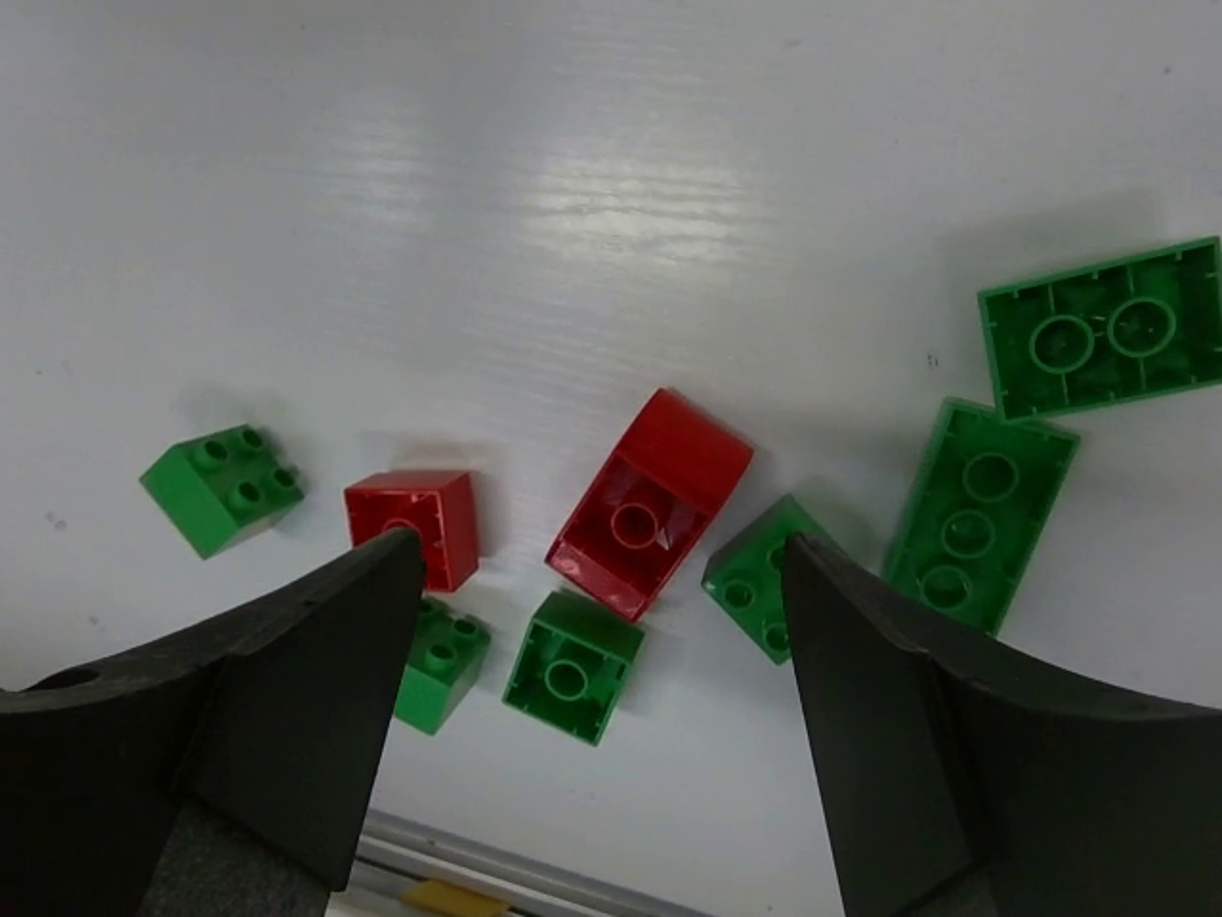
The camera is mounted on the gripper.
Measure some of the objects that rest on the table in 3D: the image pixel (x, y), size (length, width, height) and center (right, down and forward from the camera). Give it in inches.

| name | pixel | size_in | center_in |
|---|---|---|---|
| red toy brick | [674, 469] | [2.2, 1.3, 0.9] | [0.4, 0.5, 8.2] |
| green toy brick | [575, 660] | [1.4, 1.3, 0.9] | [-0.4, 2.4, 8.9] |
| green toy brick | [224, 486] | [1.3, 1.0, 1.2] | [-4.6, 0.3, 9.3] |

